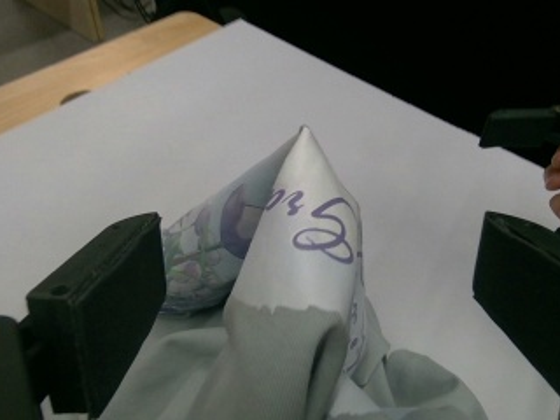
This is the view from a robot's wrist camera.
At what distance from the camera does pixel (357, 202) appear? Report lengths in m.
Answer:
0.356 meters
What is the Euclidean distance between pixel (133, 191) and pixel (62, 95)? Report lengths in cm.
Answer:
17.4 centimeters
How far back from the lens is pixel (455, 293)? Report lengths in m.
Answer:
0.308 meters
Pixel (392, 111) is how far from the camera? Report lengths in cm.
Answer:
45.0 centimeters
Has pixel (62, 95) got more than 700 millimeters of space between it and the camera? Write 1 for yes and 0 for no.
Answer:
0
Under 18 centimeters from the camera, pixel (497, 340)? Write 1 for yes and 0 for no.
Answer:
0
